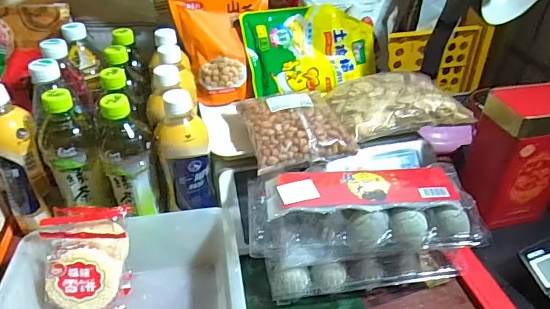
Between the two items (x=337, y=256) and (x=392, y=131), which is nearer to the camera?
(x=337, y=256)

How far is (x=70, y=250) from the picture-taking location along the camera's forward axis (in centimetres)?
46.5

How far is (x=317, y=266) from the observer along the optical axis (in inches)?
19.52

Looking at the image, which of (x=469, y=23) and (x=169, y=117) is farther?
(x=469, y=23)

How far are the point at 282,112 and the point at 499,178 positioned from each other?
305mm

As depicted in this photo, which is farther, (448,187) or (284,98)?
(284,98)

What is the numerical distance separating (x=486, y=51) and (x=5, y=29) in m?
0.929

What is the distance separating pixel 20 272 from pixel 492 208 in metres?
0.602

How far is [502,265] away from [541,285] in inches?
1.82

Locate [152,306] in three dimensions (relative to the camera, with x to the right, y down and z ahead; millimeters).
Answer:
(-147, 181, 507)

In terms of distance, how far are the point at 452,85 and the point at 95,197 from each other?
81.7 centimetres

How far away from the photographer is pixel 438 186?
1.571 ft

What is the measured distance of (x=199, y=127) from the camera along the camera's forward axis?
1.698ft

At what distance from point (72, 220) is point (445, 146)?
654 mm

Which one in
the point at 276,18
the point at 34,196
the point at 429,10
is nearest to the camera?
the point at 34,196

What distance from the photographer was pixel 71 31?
64.4cm

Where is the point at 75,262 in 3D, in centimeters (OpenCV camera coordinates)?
(-21.8, 11.8, 46.5)

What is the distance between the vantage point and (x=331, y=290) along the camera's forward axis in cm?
49.2

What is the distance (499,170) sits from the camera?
0.566 m

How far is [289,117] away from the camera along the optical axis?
0.564 metres

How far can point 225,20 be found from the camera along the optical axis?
2.203 ft

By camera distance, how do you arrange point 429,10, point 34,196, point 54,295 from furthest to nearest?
point 429,10, point 34,196, point 54,295

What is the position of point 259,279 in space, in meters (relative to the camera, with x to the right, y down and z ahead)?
(-0.020, 0.160, 0.546)
